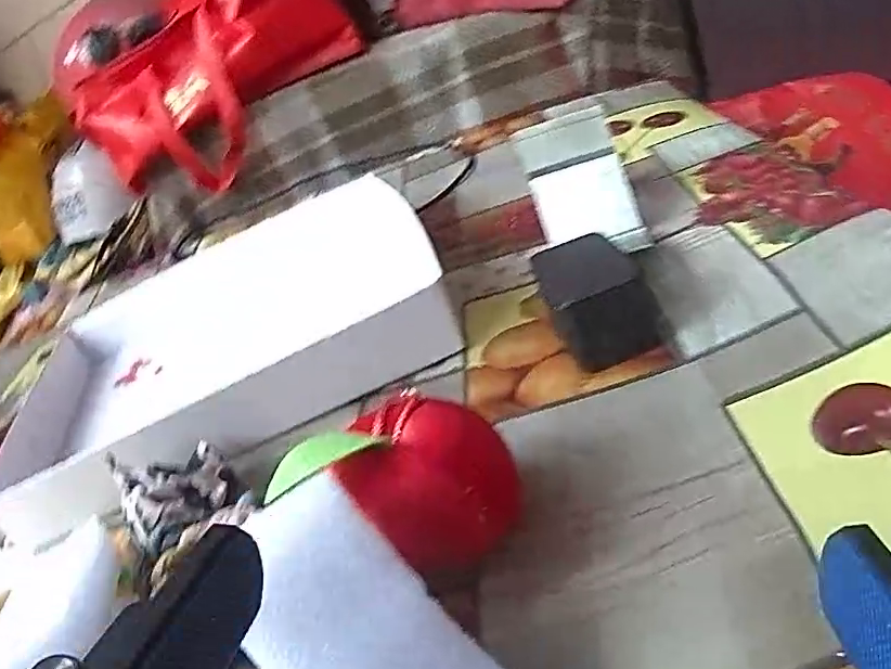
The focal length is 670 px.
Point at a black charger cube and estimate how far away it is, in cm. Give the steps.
Location: (598, 298)
Edge pixels: (552, 318), (644, 281)
Span in pixels = sqrt((644 - 552)^2 + (318 - 281)^2) = 99 px
Actual span ≈ 4.3 cm
Distance from the camera = focal length * actual span / span in pixels = 670 * 4.3 / 99 = 29.1 cm
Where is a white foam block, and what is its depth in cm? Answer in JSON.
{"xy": [351, 641], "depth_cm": 15.2}
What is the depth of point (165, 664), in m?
0.071
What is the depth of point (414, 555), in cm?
19.6
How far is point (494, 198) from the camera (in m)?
0.516
